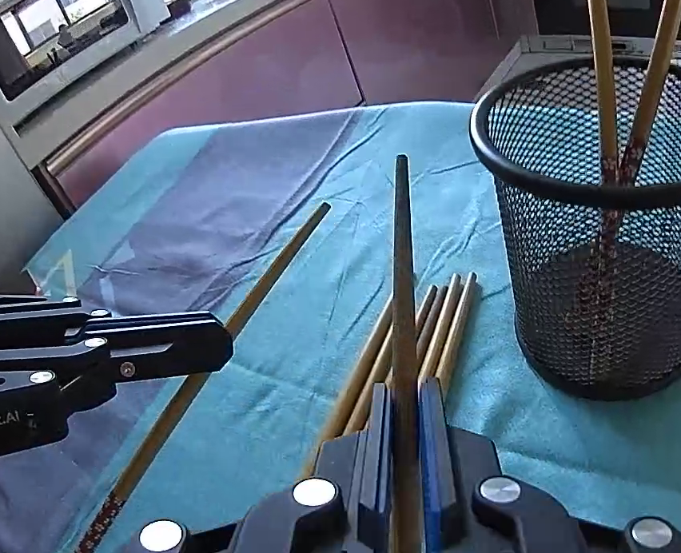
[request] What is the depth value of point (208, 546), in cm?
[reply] 7.4
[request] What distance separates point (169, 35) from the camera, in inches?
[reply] 28.6
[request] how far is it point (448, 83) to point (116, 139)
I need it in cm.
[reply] 120.3
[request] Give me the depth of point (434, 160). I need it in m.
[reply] 0.305
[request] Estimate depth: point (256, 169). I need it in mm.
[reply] 383
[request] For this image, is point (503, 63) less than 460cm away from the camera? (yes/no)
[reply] Yes.
